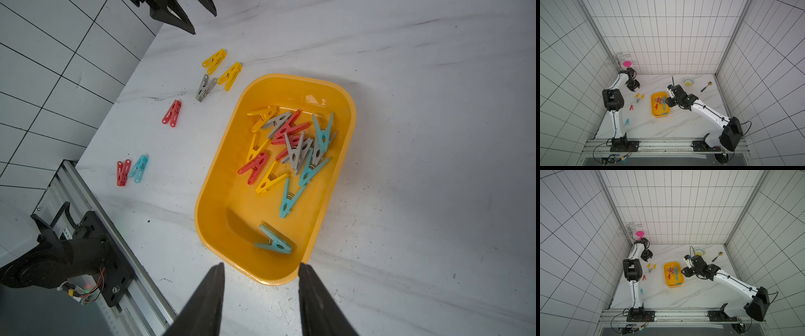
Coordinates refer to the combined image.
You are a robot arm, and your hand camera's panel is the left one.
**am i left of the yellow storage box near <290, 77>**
Yes.

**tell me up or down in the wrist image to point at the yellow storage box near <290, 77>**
Up.

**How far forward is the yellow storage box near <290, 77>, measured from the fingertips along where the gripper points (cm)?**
Approximately 22.8 centimeters.

